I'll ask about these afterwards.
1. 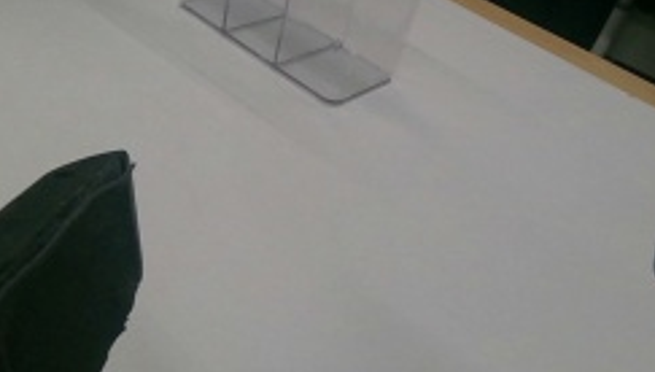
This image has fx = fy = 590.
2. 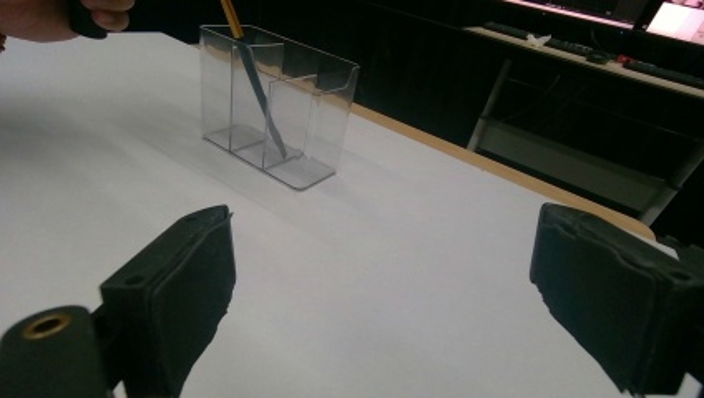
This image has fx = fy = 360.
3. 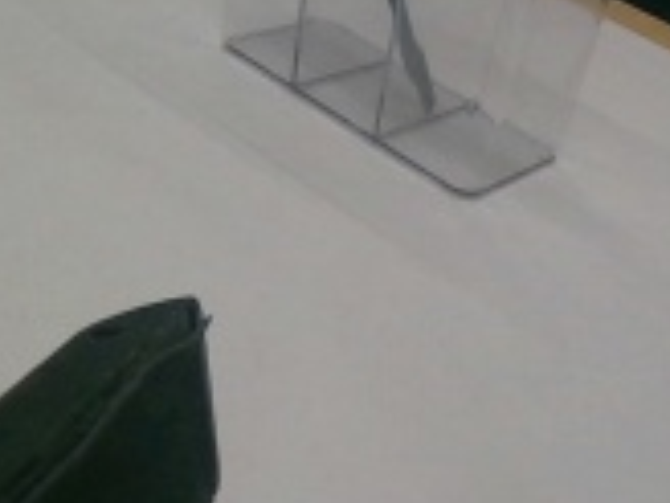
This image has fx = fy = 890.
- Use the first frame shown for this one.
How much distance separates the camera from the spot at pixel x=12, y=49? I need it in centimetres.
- The spot at pixel x=12, y=49 is at a depth of 27.3 cm.
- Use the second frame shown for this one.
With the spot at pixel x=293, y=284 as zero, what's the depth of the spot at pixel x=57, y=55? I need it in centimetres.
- Measured from the camera, the spot at pixel x=57, y=55 sits behind the spot at pixel x=293, y=284 by 22.0 cm.
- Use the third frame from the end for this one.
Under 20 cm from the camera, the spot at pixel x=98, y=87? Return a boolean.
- False
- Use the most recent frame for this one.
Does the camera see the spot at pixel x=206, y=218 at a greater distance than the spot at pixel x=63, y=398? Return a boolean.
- True
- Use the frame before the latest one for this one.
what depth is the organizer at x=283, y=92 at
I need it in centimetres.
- From where the picture was taken, the organizer at x=283, y=92 is about 26.9 cm away.
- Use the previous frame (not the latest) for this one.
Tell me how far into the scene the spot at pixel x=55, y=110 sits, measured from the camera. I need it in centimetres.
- The distance between the lens and the spot at pixel x=55, y=110 is 33.1 cm.
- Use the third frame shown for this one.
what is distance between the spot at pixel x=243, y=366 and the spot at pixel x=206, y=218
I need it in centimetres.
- The Euclidean distance from the spot at pixel x=243, y=366 to the spot at pixel x=206, y=218 measures 6.1 cm.
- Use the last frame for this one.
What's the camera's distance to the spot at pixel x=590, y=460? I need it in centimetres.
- From where the picture was taken, the spot at pixel x=590, y=460 is about 20.8 cm away.
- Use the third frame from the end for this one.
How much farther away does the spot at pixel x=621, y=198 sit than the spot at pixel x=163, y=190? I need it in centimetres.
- The spot at pixel x=621, y=198 sits deeper in the scene than the spot at pixel x=163, y=190, by 7.2 cm.
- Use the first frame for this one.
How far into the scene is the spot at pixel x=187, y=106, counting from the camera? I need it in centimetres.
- The distance from the camera to the spot at pixel x=187, y=106 is 27.2 cm.
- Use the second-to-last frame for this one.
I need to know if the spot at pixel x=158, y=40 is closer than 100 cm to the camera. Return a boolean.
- True
